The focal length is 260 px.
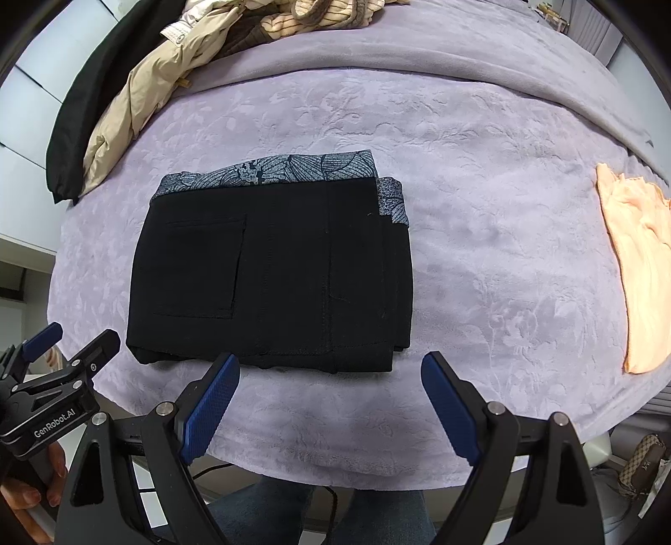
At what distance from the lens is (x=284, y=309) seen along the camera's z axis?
20.7 cm

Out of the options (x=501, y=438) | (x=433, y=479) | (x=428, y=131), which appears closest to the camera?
(x=501, y=438)

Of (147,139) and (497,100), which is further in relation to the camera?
(147,139)

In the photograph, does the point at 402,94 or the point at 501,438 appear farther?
the point at 402,94

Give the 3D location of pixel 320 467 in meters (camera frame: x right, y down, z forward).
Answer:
(-0.010, 0.192, 0.225)

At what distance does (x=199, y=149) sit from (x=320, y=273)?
294 millimetres

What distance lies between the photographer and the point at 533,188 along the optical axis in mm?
249

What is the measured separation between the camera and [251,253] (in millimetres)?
226

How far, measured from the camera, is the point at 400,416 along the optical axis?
0.225 meters

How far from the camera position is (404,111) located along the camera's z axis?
0.283 meters

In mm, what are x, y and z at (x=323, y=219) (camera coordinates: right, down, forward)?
(-5, -58, 223)

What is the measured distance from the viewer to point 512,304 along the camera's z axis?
22.6 centimetres

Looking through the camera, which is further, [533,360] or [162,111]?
[162,111]

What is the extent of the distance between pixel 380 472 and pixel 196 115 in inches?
22.80

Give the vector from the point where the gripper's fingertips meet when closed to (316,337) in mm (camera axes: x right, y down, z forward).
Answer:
(-11, 3, 64)

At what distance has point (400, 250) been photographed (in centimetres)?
23.2

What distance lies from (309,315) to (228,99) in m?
0.399

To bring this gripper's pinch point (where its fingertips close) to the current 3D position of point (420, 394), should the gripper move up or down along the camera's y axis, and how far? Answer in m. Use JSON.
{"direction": "down", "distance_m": 0.071}

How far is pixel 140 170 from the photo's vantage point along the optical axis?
34.1 centimetres

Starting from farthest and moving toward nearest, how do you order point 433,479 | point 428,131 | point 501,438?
1. point 428,131
2. point 433,479
3. point 501,438

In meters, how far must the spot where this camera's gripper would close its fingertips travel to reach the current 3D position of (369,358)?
0.067

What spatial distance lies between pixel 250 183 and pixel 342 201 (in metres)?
0.096

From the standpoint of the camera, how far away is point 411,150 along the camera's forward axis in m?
0.283

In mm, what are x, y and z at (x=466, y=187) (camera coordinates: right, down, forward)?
(166, -118, 266)

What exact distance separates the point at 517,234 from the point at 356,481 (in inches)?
13.17

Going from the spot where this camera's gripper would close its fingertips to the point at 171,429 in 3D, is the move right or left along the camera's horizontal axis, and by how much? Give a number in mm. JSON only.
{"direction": "left", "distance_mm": 53}

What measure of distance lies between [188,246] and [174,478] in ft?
0.765
